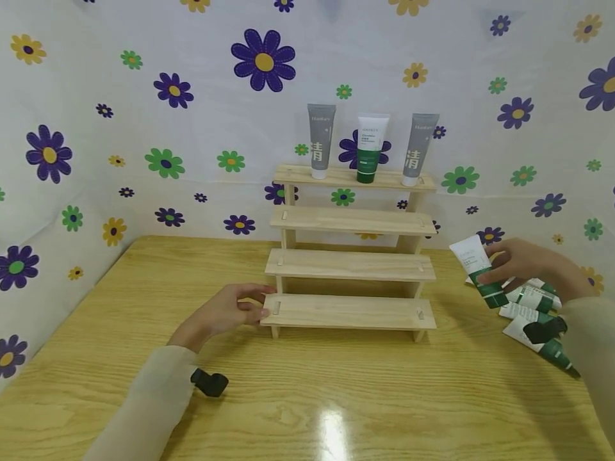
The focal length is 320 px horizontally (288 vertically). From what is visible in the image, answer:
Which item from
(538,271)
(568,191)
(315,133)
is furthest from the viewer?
(568,191)

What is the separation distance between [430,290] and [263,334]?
0.347 m

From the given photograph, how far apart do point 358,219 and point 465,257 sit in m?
0.200

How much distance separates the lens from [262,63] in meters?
0.505

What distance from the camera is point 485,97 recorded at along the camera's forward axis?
0.504 metres

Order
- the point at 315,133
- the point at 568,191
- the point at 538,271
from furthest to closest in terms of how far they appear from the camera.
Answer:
the point at 568,191 → the point at 315,133 → the point at 538,271

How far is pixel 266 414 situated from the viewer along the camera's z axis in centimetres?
46.1

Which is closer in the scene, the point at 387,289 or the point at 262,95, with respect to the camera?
the point at 262,95

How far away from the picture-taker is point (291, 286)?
658 mm

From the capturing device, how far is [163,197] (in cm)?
72.9

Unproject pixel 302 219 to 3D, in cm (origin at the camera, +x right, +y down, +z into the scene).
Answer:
(-0.7, -2.3, 57.0)

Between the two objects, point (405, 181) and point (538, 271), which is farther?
point (405, 181)

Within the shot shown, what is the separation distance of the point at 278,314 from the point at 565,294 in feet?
1.382

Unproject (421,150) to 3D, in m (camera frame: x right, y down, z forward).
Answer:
(0.192, -0.150, 0.512)

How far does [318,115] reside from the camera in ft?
1.662

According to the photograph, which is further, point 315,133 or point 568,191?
point 568,191

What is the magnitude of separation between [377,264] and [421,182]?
0.621 ft

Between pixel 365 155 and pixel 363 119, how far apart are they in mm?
65

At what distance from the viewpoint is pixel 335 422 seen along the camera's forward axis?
44.3cm

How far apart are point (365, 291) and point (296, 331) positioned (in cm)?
16.5

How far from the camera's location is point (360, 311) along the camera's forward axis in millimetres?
542

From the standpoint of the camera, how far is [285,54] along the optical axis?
19.53 inches

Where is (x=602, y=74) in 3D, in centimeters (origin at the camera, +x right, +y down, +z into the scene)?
(48.1, -28.4, 46.1)
